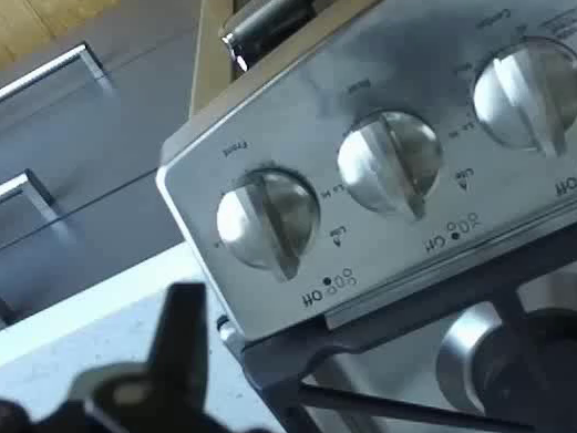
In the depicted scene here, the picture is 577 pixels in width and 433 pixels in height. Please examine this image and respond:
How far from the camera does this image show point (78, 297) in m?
0.486

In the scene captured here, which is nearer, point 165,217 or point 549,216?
point 549,216

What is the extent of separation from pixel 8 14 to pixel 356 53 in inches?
35.46

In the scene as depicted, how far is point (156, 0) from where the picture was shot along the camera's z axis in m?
1.031

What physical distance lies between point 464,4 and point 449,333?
218 millimetres

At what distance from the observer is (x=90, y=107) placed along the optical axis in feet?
2.630

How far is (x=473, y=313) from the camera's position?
0.503 m

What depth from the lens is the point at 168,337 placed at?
13.4cm

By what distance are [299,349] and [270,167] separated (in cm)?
10.1

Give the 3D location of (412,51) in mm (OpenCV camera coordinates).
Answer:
(58, -78, 385)

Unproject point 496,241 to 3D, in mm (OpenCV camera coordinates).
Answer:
(106, 13, 417)

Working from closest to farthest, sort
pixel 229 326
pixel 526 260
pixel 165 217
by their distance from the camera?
pixel 526 260 < pixel 229 326 < pixel 165 217

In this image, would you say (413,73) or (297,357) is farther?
(297,357)

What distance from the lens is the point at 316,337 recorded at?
1.428 ft

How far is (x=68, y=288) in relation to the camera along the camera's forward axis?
1.724 feet

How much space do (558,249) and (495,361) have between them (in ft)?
0.372

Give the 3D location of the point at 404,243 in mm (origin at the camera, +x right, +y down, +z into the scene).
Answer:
(58, 13, 409)

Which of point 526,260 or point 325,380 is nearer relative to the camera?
point 526,260

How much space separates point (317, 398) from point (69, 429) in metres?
0.342

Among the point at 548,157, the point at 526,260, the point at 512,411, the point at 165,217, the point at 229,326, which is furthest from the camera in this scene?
the point at 165,217

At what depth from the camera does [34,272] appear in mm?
573

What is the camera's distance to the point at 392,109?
1.288 feet

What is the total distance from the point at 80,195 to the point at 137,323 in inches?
8.50
